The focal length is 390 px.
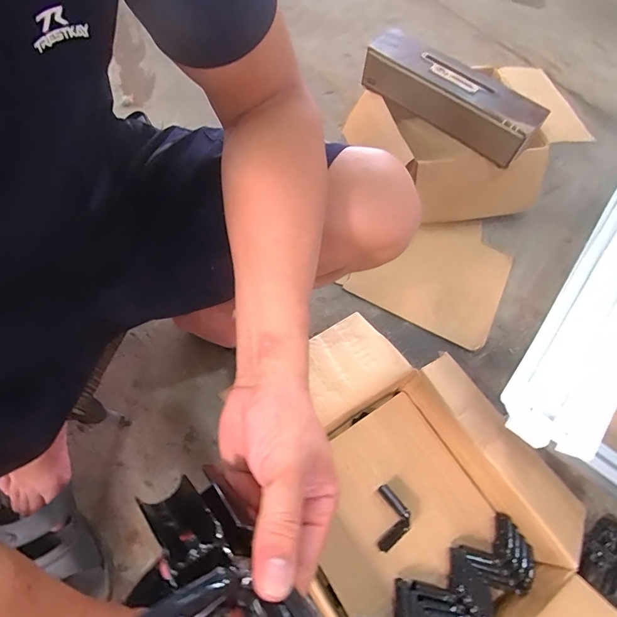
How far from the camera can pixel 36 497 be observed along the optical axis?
0.563 m

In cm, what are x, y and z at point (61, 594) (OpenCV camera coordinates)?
(-22.5, 26.0, 35.6)

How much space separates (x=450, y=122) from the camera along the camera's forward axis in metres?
0.840

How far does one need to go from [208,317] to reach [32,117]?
40.2cm

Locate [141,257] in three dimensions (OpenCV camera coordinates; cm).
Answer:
(-18.3, -5.6, 43.0)

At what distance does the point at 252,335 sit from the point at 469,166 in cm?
75.3

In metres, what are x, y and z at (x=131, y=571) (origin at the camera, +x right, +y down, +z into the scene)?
(-0.257, 0.382, 0.569)

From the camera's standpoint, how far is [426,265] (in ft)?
2.812

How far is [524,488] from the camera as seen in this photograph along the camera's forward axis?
1.754 feet

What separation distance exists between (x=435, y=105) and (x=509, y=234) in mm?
331

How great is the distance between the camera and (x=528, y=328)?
2.525ft

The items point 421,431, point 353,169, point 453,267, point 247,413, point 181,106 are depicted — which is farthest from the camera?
point 181,106

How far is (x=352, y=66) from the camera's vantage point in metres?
1.283

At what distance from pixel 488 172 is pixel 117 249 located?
2.473 ft

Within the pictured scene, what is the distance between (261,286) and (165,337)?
502mm

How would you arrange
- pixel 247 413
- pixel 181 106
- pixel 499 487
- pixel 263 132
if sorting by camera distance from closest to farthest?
pixel 247 413, pixel 263 132, pixel 499 487, pixel 181 106

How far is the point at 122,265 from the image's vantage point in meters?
0.430

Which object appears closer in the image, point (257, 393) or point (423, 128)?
point (257, 393)

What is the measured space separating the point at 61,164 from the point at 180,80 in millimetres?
969

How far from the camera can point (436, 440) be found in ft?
2.099

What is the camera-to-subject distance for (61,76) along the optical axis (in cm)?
25.0

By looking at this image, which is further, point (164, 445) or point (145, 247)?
point (164, 445)

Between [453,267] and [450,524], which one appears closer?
[450,524]
